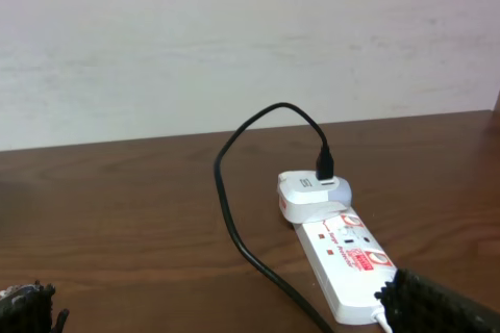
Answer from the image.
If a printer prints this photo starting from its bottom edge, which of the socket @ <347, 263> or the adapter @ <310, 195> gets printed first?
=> the socket
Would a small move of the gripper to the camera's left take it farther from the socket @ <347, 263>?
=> yes
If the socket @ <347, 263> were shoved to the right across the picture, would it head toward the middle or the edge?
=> the edge
